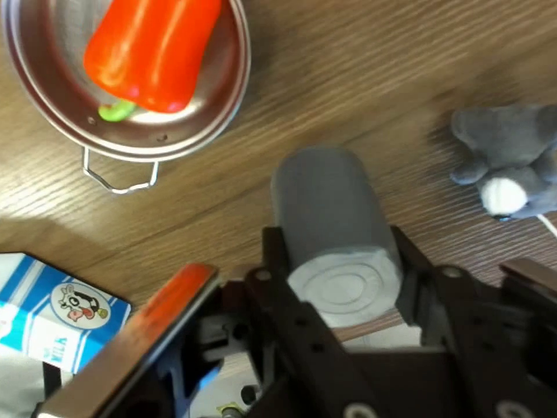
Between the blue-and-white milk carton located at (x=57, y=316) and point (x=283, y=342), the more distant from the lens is the blue-and-white milk carton located at (x=57, y=316).
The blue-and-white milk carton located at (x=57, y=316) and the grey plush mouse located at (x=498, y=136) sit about 0.26m from each other.
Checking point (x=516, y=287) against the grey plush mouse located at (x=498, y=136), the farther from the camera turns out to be the grey plush mouse located at (x=498, y=136).
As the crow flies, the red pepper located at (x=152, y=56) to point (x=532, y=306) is 0.15m.
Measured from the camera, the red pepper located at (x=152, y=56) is 0.16m away.
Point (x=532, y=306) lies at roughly 0.12m from the camera.
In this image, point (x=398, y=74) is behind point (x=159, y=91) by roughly 0.04m.
